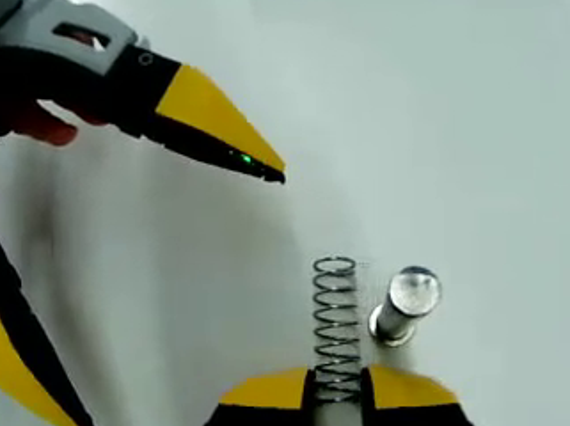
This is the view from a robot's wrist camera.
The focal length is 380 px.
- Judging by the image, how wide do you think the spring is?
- 1.5 centimetres.
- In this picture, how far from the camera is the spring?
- 13.0 centimetres.
